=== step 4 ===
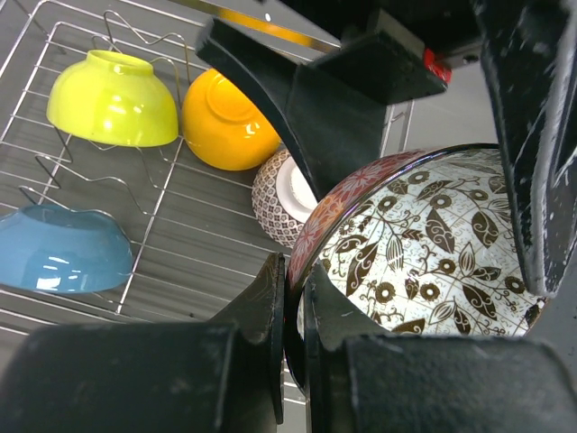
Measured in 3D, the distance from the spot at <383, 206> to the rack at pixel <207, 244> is 261 millimeters.
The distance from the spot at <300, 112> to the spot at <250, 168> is 228 millimeters.
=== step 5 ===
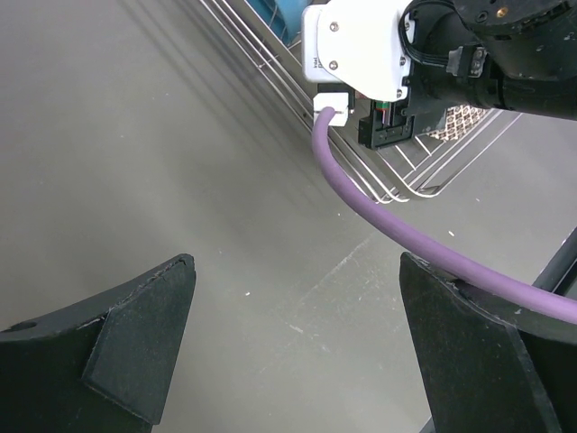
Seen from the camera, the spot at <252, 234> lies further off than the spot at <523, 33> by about 224 millimeters.
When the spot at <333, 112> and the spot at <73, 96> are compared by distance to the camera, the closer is the spot at <333, 112>.
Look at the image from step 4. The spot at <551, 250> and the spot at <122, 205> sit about 380 millimeters from each other.
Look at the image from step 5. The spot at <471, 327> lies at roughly 87 millimeters from the camera.
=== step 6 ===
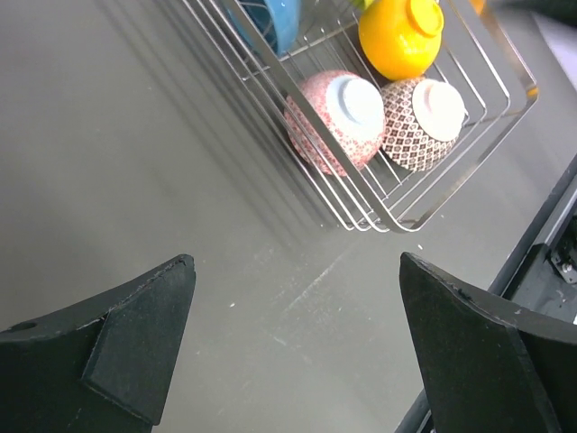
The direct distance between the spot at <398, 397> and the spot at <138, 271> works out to 311 millimeters.
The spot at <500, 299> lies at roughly 92 millimeters from the camera.
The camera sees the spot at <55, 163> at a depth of 297 millimeters.
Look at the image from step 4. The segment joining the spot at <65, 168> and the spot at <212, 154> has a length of 159 millimeters.
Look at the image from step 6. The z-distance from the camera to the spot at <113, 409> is 85 millimeters.
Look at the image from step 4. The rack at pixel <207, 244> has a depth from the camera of 384 millimeters.
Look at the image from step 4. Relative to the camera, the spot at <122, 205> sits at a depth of 377 millimeters.
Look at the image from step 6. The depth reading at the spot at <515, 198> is 549 millimeters.
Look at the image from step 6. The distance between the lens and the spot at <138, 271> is 308 millimeters.
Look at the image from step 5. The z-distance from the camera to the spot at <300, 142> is 397 millimeters.
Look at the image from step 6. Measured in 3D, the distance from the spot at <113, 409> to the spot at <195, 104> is 324 millimeters.
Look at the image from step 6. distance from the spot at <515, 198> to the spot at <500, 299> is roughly 545 millimeters
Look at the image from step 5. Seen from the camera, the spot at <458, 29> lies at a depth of 208 millimeters.
